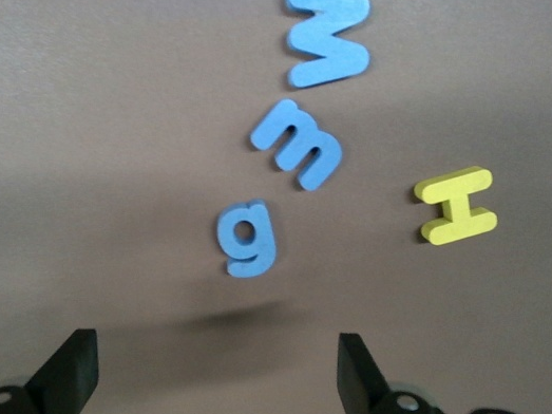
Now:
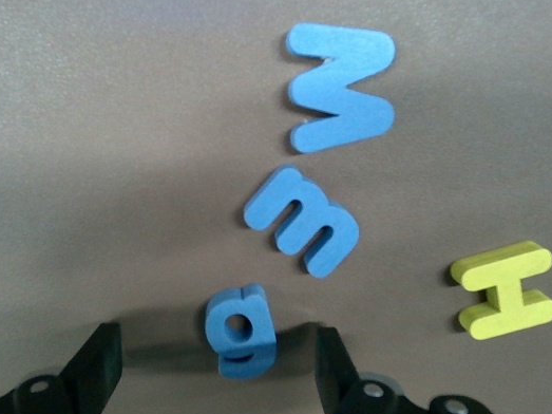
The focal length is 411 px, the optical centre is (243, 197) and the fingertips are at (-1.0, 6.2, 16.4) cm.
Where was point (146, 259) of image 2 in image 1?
[170, 177]
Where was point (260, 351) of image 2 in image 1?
[262, 252]
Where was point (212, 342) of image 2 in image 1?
[224, 245]
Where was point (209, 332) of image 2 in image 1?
[221, 237]
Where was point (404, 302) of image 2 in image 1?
[378, 216]
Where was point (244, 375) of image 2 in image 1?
[250, 273]
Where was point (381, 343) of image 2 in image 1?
[359, 251]
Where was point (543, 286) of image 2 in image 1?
[485, 201]
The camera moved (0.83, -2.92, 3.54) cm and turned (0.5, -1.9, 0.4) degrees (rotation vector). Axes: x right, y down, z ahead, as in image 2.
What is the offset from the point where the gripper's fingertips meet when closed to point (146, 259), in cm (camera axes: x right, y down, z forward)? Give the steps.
Same point in image 1: (170, 177)
Lens distortion: small
Without the rotation = (170, 177) rotated by (-0.5, 1.9, -0.4) degrees = (184, 181)
Parallax in y = 181 - 259 = -78 px
Pixels from centre = 181 - 197 = -16 px
Depth = (focal length * move down - pixels from centre * move ahead) / parallax = (411 * (-2.92) - (-16) * 3.54) / (-78) = (-1200.12 - (-56.64)) / (-78) = -1143.48 / (-78) = 14.7 cm
Right of the camera = (x - centre x) * depth / focal length = (146 - 243) * 14.7 / 411 = -3.5 cm
Down from the camera = (y - centre y) * depth / focal length = (259 - 197) * 14.7 / 411 = 2.2 cm
From the fingertips = (right, down, depth) - fingertips = (-3.5, 2.2, 14.7) - (-1.0, 6.2, 16.4) = (-2.5, -4.0, -1.7) cm
If I closed now, would that point be between the fingertips? no
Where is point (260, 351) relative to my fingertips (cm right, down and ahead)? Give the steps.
Same point in image 1: (262, 252)
Lens distortion: small
Without the rotation = (262, 252) rotated by (-0.5, 1.9, -0.4) degrees = (276, 256)
Parallax in y = 256 - 351 = -95 px
Pixels from centre = 256 - 197 = 59 px
Depth = (focal length * move down - pixels from centre * move ahead) / parallax = (411 * (-2.92) - 59 * 3.54) / (-95) = (-1200.12 - 208.86) / (-95) = -1408.98 / (-95) = 14.8 cm
Right of the camera = (x - centre x) * depth / focal length = (260 - 243) * 14.8 / 411 = 0.6 cm
Down from the camera = (y - centre y) * depth / focal length = (351 - 197) * 14.8 / 411 = 5.5 cm
From the fingertips = (right, down, depth) - fingertips = (0.6, 5.5, 14.8) - (-1.0, 6.2, 16.4) = (1.6, -0.7, -1.6) cm
If I closed now, would that point be between the fingertips? yes
